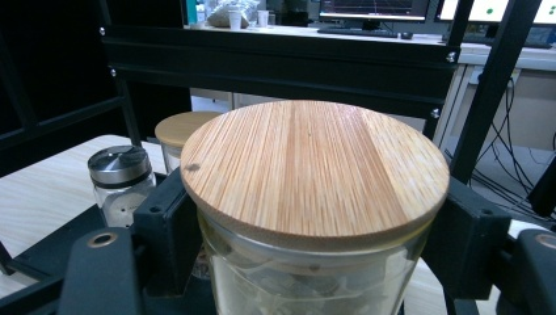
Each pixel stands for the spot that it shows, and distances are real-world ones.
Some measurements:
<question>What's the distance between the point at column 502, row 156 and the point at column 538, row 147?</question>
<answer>roughly 45.0cm</answer>
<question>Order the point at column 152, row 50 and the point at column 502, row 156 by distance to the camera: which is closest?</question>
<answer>the point at column 152, row 50</answer>
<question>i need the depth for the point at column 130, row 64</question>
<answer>roughly 35.6cm</answer>
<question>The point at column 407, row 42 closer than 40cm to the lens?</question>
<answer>yes</answer>
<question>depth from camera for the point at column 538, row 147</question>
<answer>roughly 130.0cm</answer>
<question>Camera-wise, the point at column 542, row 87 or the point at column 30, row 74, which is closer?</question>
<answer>the point at column 30, row 74</answer>
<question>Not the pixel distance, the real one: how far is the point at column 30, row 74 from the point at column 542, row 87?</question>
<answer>roughly 196.7cm</answer>
